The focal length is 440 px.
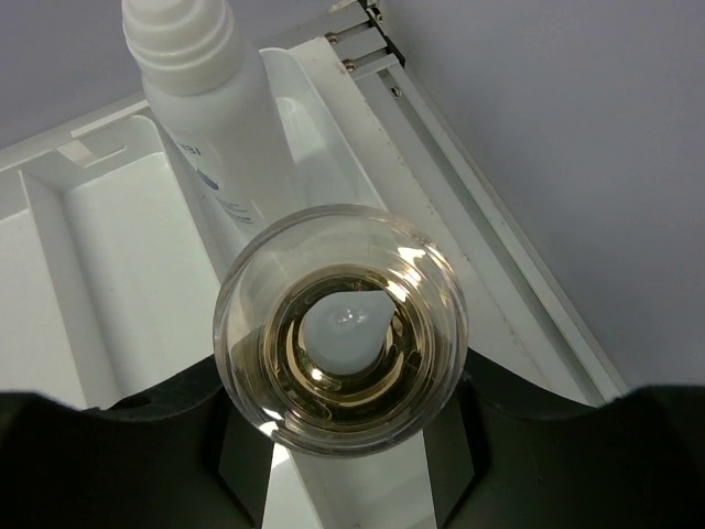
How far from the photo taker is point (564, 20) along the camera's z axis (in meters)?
0.194

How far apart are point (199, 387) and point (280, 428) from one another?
18mm

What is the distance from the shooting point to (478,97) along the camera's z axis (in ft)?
0.915

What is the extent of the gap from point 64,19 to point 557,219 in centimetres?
31.5

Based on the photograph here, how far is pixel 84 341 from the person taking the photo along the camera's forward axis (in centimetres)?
23.9

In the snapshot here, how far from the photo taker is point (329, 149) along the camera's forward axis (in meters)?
0.273

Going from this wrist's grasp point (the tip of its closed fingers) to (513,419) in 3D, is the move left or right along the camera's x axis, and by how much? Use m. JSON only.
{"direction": "right", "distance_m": 0.022}

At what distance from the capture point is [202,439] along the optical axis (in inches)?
2.64

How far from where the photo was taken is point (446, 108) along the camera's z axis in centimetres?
31.7

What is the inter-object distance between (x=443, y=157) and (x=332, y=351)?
0.825ft

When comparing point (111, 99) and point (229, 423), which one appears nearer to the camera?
point (229, 423)

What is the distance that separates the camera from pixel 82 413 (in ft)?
0.135

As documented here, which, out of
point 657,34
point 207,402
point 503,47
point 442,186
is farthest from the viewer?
point 442,186

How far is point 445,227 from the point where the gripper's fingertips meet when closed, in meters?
0.135

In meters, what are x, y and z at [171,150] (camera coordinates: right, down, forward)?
(-0.110, -0.070, 0.268)

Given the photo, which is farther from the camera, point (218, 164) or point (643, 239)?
point (643, 239)

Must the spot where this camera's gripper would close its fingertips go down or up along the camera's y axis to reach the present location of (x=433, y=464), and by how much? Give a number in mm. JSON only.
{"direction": "down", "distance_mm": 31}

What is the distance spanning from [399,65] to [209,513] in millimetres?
325

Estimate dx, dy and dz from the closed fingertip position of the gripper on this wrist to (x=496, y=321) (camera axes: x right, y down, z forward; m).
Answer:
(0.083, 0.012, 0.095)

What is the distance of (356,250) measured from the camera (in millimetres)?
86

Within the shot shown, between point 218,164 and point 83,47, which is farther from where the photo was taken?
point 83,47

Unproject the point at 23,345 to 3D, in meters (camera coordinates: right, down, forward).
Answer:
(-0.182, 0.046, 0.241)

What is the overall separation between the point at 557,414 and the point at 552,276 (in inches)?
9.27

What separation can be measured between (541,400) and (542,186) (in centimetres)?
21.3

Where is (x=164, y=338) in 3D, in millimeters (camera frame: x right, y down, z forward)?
(-102, 42, 240)

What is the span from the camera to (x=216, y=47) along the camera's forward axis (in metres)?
0.128

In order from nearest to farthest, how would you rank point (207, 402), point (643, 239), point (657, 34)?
point (207, 402)
point (657, 34)
point (643, 239)
